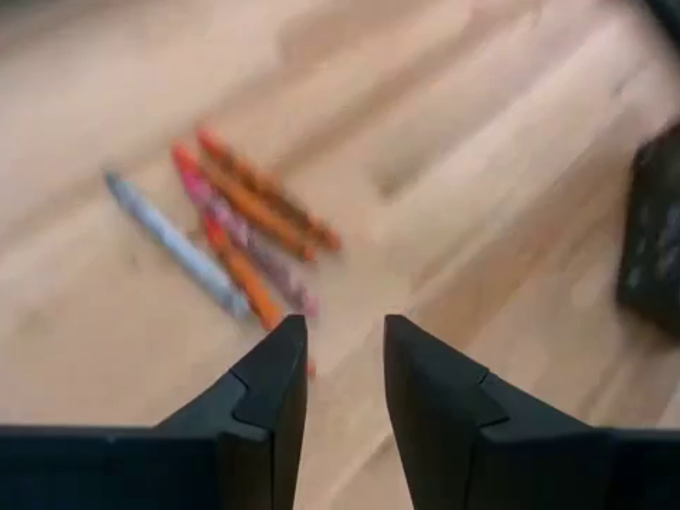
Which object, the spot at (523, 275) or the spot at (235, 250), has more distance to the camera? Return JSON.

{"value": "spot at (523, 275)"}

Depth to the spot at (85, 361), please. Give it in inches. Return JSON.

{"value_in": 7.4}

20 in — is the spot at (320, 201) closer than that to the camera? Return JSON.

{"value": true}

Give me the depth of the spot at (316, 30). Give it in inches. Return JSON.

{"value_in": 10.7}

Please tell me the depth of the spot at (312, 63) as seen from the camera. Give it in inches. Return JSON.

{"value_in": 10.5}

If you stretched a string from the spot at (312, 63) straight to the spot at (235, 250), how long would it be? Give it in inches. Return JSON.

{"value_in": 4.9}

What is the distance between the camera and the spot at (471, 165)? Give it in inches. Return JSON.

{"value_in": 11.8}

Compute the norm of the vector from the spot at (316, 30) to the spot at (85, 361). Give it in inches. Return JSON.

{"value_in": 8.6}

